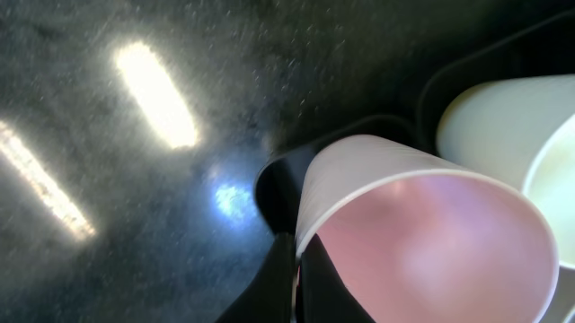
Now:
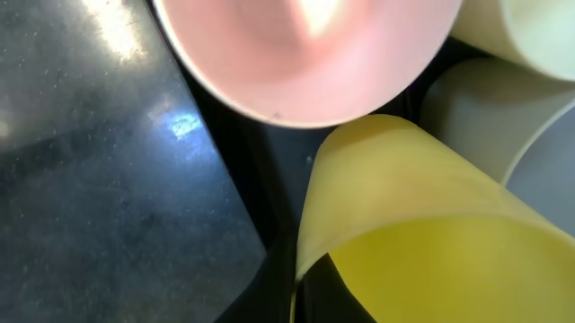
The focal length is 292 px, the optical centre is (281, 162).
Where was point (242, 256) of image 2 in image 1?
out of view
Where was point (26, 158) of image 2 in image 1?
[148, 303]
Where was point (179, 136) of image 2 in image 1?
hidden
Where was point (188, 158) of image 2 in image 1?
hidden
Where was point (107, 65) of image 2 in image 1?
[211, 232]
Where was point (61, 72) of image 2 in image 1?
[178, 241]
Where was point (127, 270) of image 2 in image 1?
out of view
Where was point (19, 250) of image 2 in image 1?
out of view
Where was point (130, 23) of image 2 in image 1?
[228, 204]
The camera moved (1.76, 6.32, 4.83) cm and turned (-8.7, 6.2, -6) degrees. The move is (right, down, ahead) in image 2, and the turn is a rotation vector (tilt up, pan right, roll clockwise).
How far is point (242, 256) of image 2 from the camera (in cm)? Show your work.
Same point in image 1: out of view, so can't triangulate
Estimated depth ≈ 22.2 cm
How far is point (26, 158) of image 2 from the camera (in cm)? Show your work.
Same point in image 1: (148, 303)
Lens distortion: small
Corrected for the turn = (148, 303) rotated by (8.7, -6.2, 6) degrees = (105, 242)
Disparity in y = 242 − 158 = 84 px
Pixels from centre = 242 − 162 = 80 px
Depth = (focal length × move down − pixels from centre × move ahead) / disparity = (292 × 6.32 − 80 × 4.83) / 84 = (1845.44 − 386.4) / 84 = 1459.04 / 84 = 17.4 cm
